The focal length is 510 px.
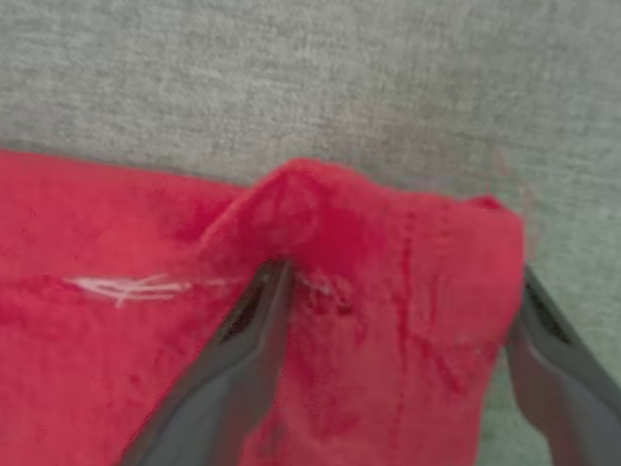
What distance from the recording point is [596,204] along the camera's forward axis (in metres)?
0.096

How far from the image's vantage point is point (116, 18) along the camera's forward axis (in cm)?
10.1

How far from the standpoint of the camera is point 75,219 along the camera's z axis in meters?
0.099

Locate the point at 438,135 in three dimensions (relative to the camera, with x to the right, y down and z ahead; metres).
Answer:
(0.025, -0.019, 0.098)

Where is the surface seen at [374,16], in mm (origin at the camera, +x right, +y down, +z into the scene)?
(12, -42, 98)

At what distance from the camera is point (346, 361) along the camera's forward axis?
0.318 ft

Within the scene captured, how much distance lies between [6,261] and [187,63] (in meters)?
0.049

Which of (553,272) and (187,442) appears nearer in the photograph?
(187,442)

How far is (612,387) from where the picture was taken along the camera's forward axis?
0.068 metres

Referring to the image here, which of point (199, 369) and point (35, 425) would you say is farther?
point (35, 425)

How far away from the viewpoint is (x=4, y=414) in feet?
0.349

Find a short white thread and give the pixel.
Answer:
(126, 288)

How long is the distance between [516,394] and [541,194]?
1.57 inches

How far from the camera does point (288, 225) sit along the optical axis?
97mm

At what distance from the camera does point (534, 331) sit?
0.080 m

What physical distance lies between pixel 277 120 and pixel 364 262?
0.032m

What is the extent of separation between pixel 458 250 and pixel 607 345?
0.043 metres
